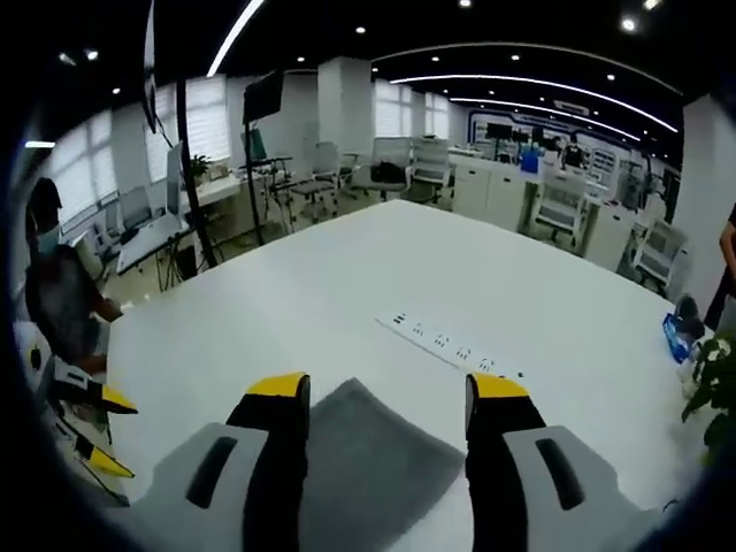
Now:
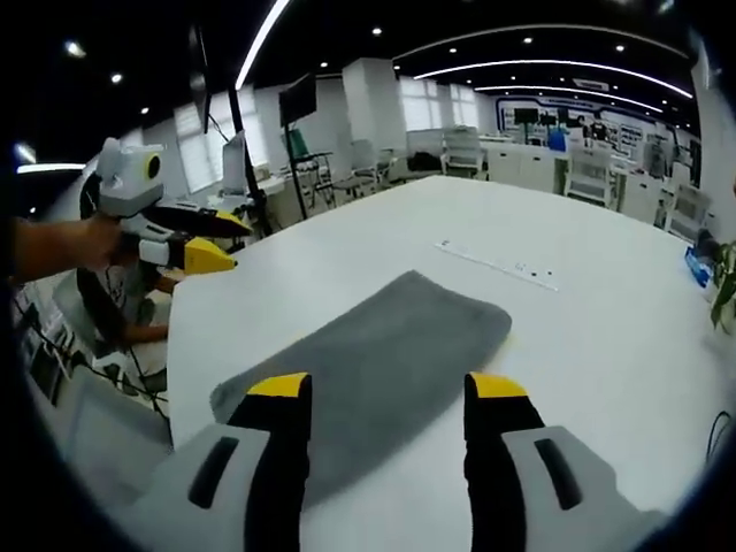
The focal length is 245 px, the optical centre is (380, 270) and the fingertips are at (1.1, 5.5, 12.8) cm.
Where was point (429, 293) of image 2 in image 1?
[373, 417]
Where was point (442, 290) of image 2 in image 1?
[387, 413]
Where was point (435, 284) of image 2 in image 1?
[379, 403]
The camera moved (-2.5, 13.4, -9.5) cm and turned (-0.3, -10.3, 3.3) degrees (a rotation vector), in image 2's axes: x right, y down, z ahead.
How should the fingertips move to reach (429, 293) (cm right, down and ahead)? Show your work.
Same point in image 1: (373, 417)
Lens distortion: too large to triangulate
Depth ≈ 34.9 cm
Right of the camera ≈ 7.1 cm
Down from the camera ≈ 3.4 cm
From the fingertips = (right, down, depth) - fingertips = (7.1, 3.4, 34.9) - (1.1, 5.5, 12.8) = (6.0, -2.1, 22.1) cm
If I closed now, would that point be between the fingertips? no
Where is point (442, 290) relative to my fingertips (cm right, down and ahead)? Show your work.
Same point in image 1: (387, 413)
Lens distortion: too large to triangulate
Depth ≈ 34.6 cm
Right of the camera ≈ 8.9 cm
Down from the camera ≈ 2.9 cm
From the fingertips = (right, down, depth) - fingertips = (8.9, 2.9, 34.6) - (1.1, 5.5, 12.8) = (7.8, -2.6, 21.8) cm
If I closed now, would that point be between the fingertips? no
